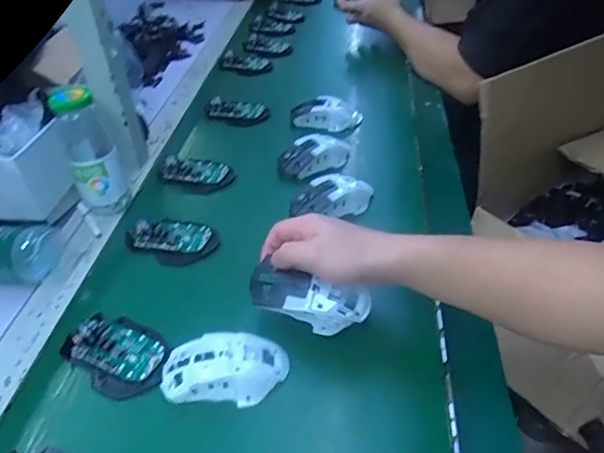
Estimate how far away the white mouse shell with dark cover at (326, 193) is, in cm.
66.1
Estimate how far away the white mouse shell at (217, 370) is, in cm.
46.7
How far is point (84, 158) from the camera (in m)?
0.617
